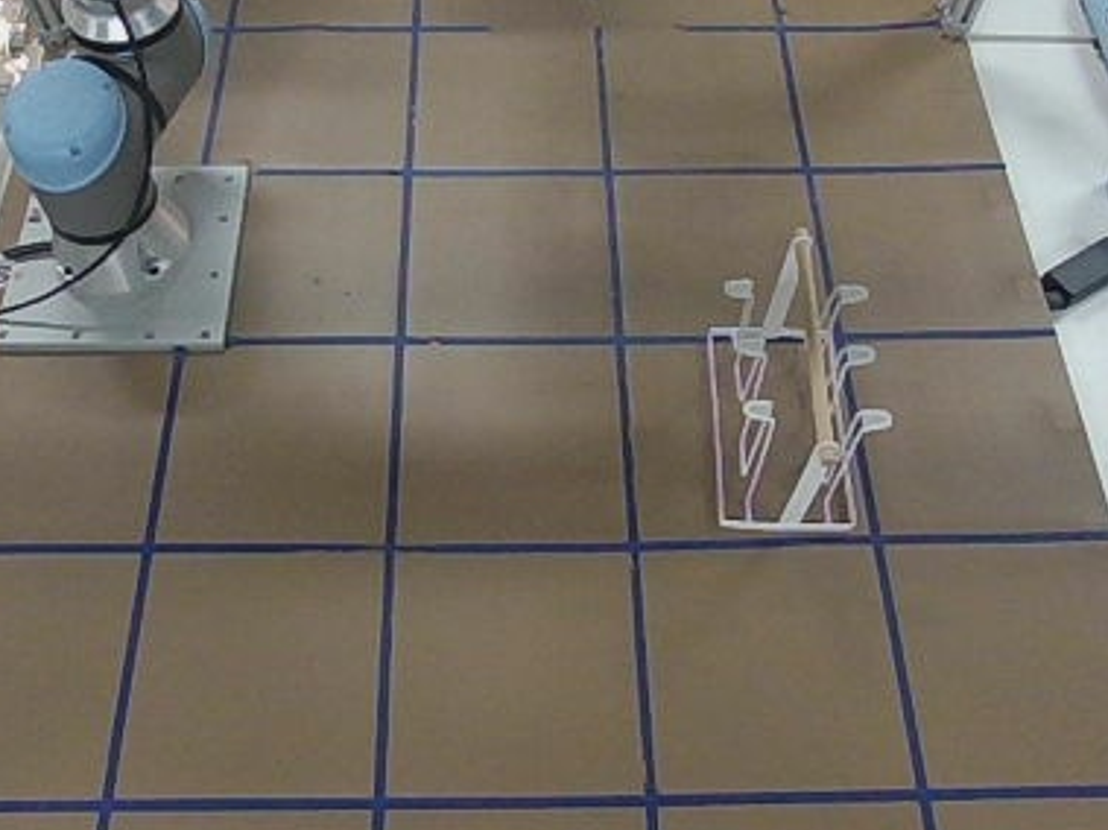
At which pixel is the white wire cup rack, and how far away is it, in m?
(784, 431), 1.118 m
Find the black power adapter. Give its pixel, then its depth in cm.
(1068, 279), 128.6 cm
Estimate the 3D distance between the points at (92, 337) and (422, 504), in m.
0.415
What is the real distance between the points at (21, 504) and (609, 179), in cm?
74.4
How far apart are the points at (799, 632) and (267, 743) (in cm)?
50.3
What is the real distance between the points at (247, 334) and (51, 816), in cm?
51.3
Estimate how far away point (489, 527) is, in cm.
107.5
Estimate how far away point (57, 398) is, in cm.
114.9
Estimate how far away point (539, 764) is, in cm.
96.2
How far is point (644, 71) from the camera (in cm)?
138.6
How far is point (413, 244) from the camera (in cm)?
124.9
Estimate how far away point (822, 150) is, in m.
1.312
